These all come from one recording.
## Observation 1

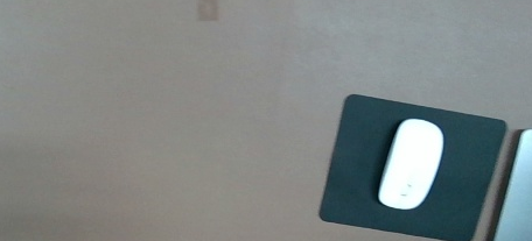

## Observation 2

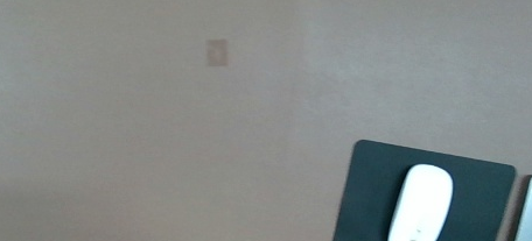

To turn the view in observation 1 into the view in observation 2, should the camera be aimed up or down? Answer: up
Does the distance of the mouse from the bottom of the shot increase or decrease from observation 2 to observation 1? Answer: increase
